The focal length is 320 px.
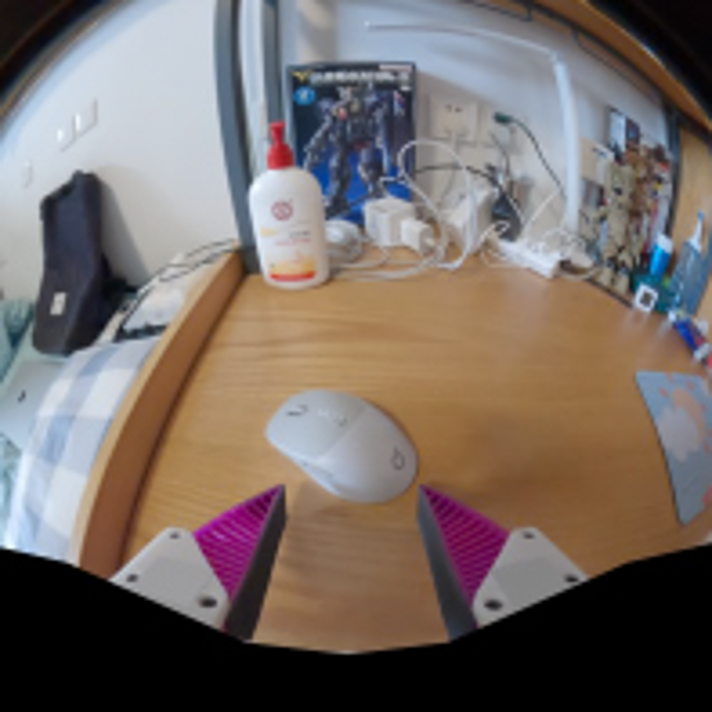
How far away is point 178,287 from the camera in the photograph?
45.2cm

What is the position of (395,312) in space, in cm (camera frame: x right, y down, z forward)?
(4.4, -4.8, 34.5)

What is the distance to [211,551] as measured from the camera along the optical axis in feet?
0.274

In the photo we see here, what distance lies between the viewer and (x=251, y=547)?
0.092m

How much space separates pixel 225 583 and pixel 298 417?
15.0 cm

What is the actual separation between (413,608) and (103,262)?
3.149 ft

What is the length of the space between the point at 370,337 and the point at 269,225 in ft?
0.540

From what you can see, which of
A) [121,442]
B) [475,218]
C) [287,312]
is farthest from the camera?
[475,218]

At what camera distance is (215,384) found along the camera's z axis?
0.911 feet

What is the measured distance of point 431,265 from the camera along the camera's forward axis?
415 mm

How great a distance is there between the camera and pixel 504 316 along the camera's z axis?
0.342m

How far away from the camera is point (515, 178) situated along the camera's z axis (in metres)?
0.404

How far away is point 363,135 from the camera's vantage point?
0.389 metres

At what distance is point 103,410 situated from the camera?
27.6 centimetres

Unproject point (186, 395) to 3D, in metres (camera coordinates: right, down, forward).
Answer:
(-0.161, 0.037, 0.268)

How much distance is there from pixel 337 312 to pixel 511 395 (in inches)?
7.90

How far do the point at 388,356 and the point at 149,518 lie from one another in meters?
0.256

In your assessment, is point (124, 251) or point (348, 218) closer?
point (348, 218)

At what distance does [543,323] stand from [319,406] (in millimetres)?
288

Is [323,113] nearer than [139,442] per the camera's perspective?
No

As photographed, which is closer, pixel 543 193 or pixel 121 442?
pixel 121 442

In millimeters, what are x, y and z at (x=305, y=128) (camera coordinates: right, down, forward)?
(-74, -347, 383)

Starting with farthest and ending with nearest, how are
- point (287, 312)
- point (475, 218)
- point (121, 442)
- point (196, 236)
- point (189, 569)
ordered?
point (196, 236)
point (475, 218)
point (287, 312)
point (121, 442)
point (189, 569)
